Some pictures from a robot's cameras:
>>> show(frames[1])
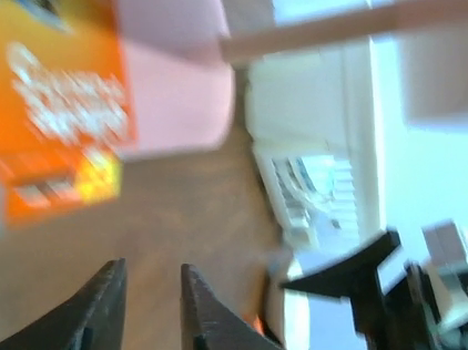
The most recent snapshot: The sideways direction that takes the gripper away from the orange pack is right.
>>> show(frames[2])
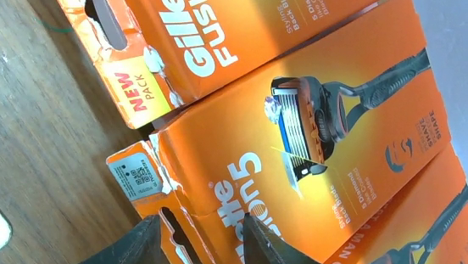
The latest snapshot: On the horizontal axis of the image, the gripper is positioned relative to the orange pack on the left.
